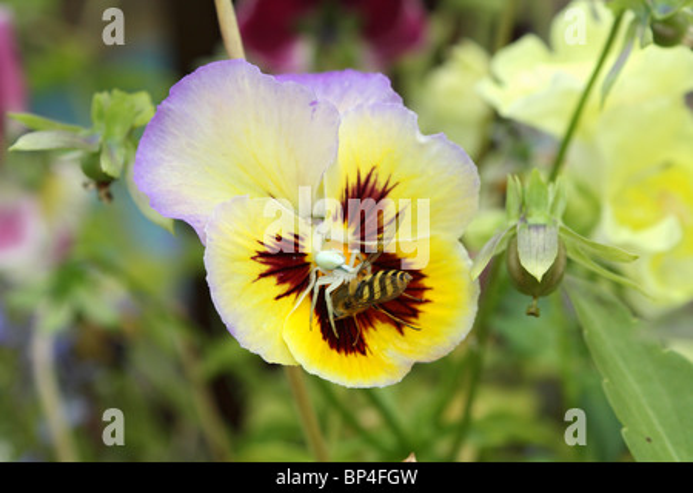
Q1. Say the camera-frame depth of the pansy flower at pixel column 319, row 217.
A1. Approximately 17cm.

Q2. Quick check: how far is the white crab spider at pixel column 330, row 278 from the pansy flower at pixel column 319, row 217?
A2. Approximately 1cm.

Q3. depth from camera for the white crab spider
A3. Approximately 16cm.

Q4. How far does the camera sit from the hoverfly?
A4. Approximately 15cm.

